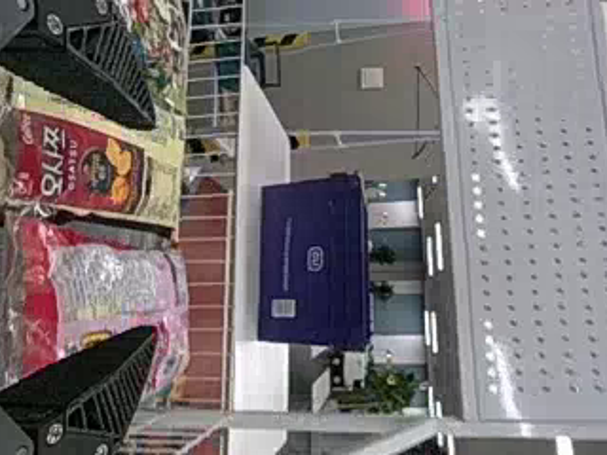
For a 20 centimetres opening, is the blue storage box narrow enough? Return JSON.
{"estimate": false}
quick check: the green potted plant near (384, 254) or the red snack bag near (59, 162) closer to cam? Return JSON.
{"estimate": "red snack bag"}
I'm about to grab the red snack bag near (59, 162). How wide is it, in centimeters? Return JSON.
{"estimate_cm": 6.3}
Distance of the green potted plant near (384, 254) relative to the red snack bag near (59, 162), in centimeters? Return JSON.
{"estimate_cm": 886.7}
